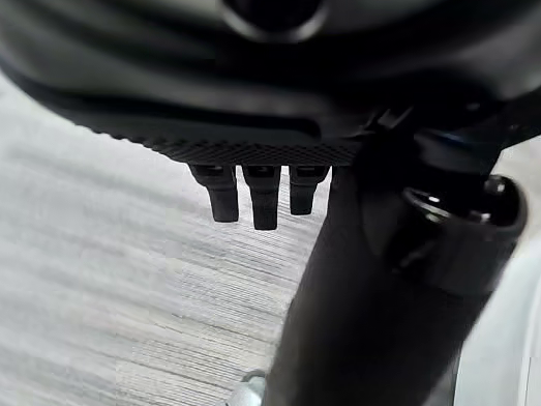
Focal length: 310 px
From the lens, point (148, 127) is about 6.7 centimeters away.
From the viewpoint of this photo, point (439, 309) is 6.2 centimeters away.
Point (243, 229) and point (272, 99) sit about 52.7 centimeters from each other.
In this image, point (69, 233) is behind point (194, 395) by roughly 8.7 centimeters.
